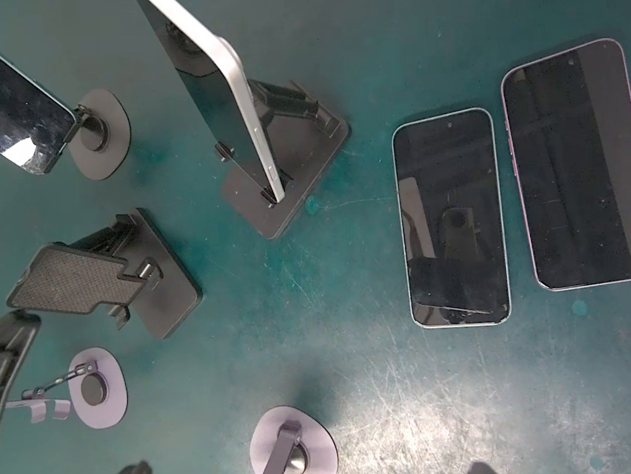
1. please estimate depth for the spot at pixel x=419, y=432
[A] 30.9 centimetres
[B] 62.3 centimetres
[A]
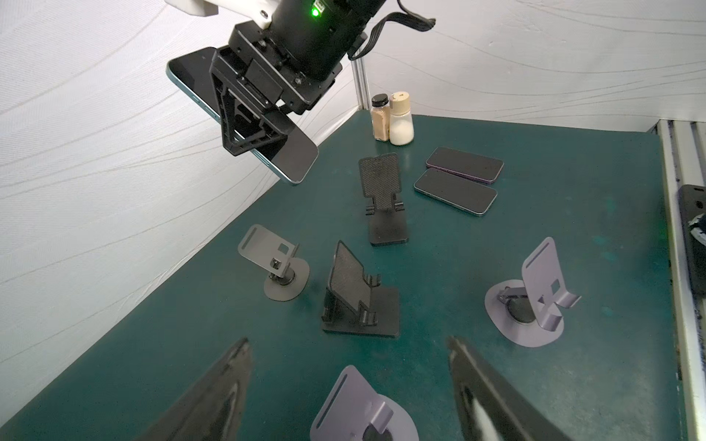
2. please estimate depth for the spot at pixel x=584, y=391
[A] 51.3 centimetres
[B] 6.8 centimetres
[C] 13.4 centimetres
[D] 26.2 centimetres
[D]
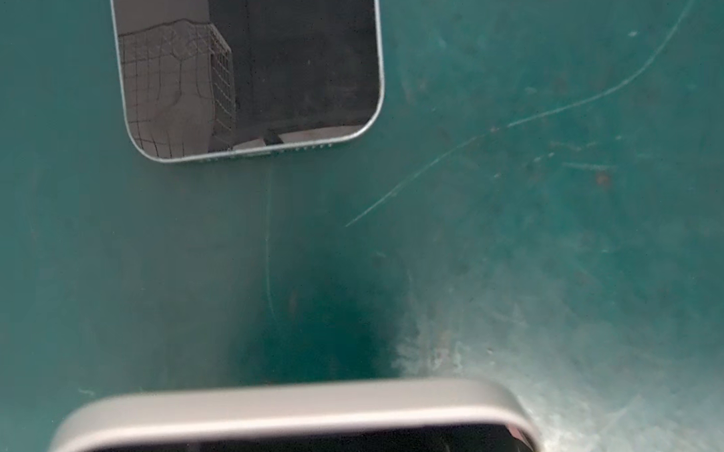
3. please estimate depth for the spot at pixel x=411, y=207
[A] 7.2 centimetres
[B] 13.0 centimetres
[B]
